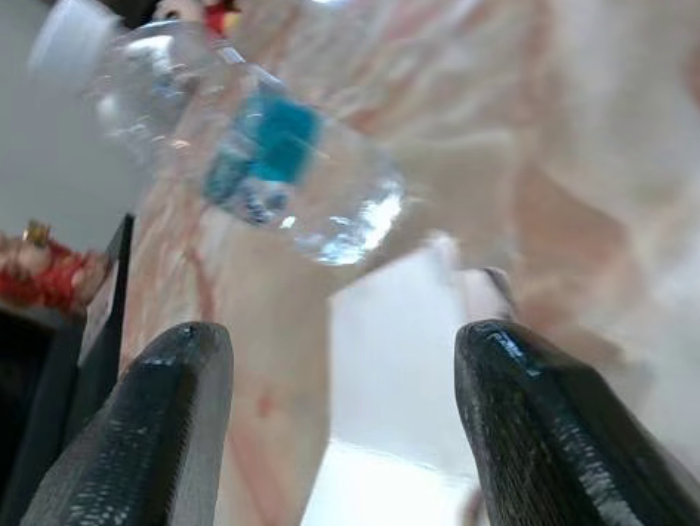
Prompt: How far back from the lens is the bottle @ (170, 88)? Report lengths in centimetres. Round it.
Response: 20 centimetres

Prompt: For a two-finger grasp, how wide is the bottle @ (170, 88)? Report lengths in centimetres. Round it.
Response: 5 centimetres

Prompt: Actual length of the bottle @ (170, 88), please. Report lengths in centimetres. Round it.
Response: 14 centimetres

